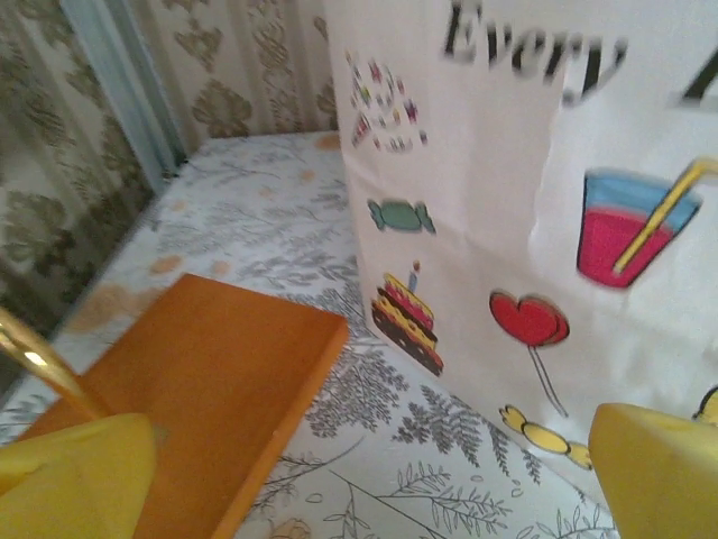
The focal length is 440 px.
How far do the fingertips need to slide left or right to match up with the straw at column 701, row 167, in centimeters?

6.3 right

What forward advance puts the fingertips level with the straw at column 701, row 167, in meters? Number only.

0.014

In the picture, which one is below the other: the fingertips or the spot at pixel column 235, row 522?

the spot at pixel column 235, row 522

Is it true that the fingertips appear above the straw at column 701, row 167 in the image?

no

